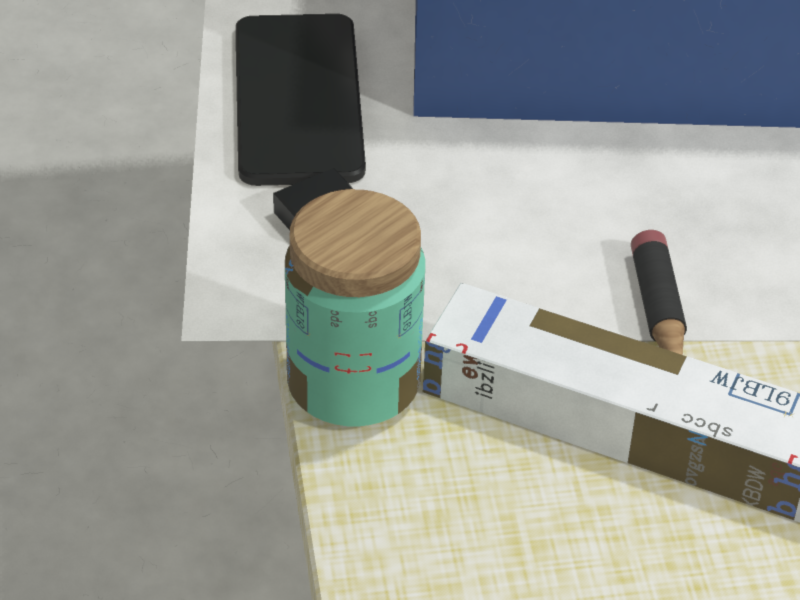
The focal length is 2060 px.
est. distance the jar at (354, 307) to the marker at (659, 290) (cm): 18.5
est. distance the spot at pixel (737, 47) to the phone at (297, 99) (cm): 24.3
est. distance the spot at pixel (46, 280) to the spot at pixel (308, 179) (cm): 88.6
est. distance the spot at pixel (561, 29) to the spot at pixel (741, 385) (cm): 24.7
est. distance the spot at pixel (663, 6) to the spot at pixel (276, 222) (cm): 23.5
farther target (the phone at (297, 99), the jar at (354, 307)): phone
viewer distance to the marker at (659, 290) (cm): 103.1
